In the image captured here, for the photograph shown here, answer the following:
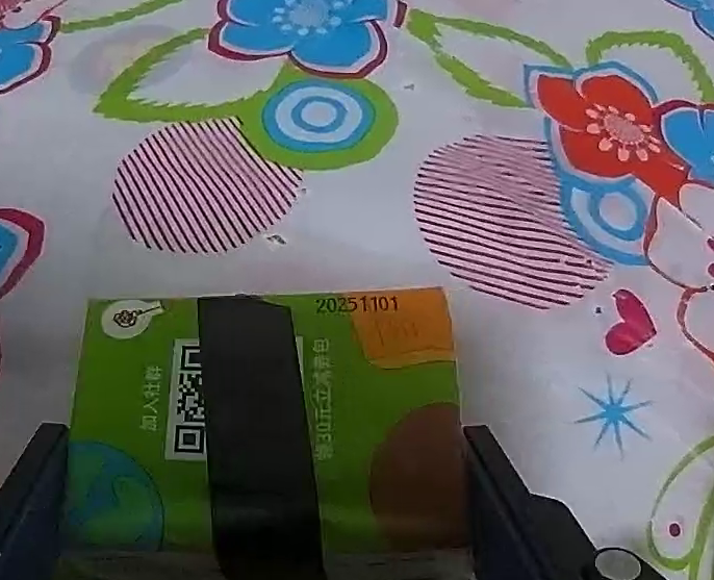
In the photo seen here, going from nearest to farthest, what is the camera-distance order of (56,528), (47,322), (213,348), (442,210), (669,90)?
(56,528) → (213,348) → (47,322) → (442,210) → (669,90)

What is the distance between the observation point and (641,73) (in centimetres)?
22.3

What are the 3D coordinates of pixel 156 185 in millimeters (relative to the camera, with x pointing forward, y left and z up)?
(174, 56, 30)

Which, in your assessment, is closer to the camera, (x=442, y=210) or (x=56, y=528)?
(x=56, y=528)

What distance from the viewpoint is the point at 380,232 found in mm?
167

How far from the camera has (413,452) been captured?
0.347ft

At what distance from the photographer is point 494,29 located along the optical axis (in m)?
0.234

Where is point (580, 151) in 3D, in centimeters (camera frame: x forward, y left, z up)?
(19.2, -7.2, 4.3)

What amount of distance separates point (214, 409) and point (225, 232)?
0.068 m

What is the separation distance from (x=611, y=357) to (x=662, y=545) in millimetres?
47

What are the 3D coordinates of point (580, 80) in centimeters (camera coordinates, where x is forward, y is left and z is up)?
(21.6, -8.3, 7.5)

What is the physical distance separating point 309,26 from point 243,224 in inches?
4.10

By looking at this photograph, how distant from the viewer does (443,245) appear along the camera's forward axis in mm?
166

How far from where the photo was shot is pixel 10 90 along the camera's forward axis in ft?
0.663

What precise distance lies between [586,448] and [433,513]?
51mm

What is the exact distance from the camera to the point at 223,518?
9.7 cm

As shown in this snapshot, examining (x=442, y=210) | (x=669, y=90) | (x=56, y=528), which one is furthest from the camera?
(x=669, y=90)

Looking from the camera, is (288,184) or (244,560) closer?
(244,560)

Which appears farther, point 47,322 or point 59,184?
point 59,184

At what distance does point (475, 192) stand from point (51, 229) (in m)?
0.119

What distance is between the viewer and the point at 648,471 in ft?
0.428

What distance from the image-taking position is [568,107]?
0.205 m

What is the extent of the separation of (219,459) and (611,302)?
0.107 metres
